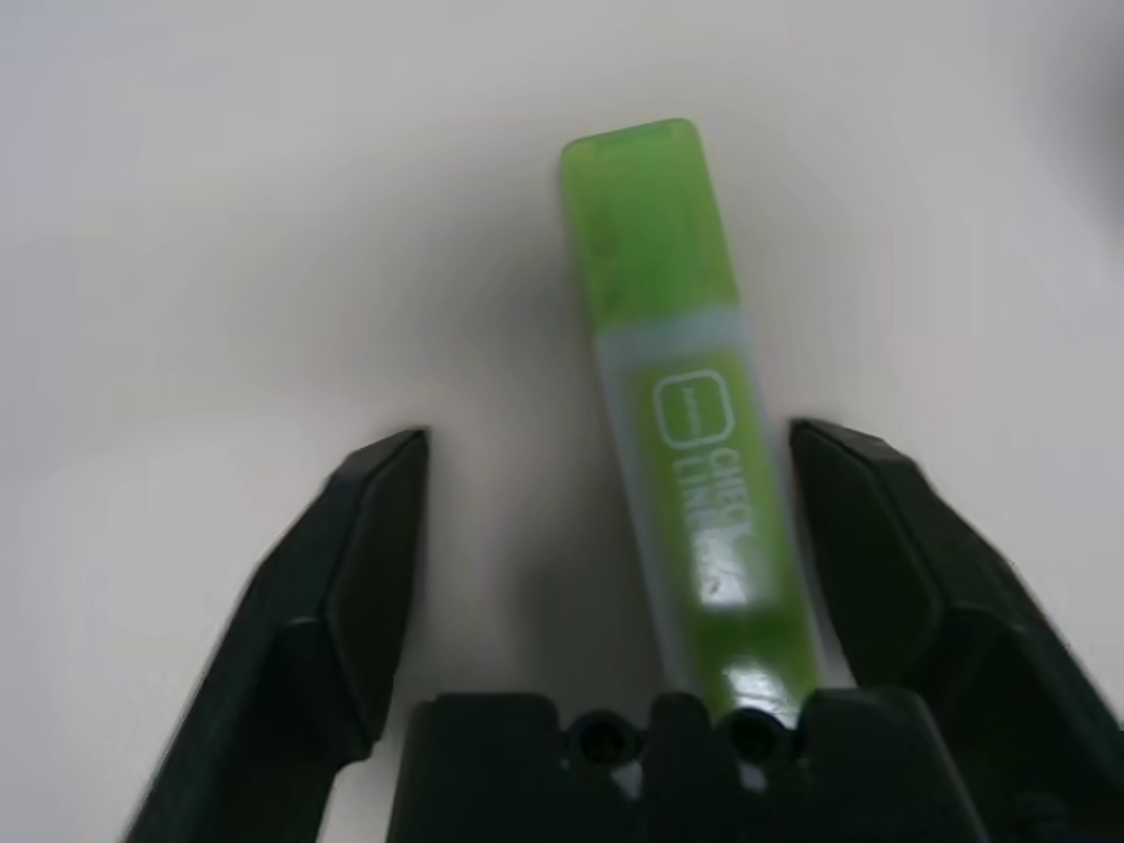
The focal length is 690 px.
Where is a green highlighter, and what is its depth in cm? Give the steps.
Pixel: (712, 522)
Endpoints: (619, 445), (761, 414)
Apparent span = sqrt((761 - 619)**2 + (445 - 414)**2) = 145 px
True span ~ 2.3 cm
Depth = focal length * true span / apparent span = 690 * 2.3 / 145 = 10.9 cm
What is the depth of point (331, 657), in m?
0.080
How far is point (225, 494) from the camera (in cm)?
12.5
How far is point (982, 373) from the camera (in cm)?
12.0
